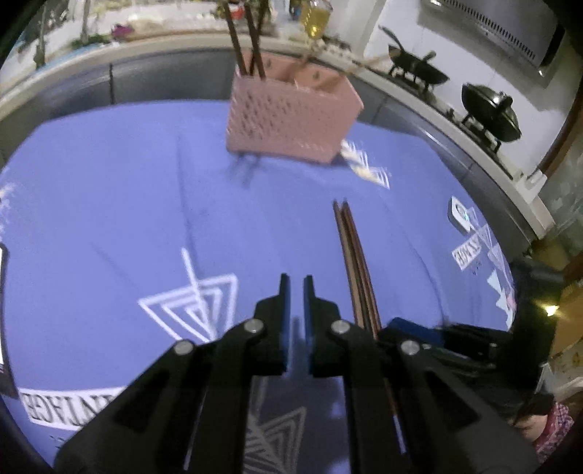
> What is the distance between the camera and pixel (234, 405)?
Approximately 5 cm.
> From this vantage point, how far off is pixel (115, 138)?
Approximately 23 cm.
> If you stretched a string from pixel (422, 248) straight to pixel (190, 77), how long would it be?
Approximately 71 cm.
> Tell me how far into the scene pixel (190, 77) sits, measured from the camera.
Approximately 49 cm.
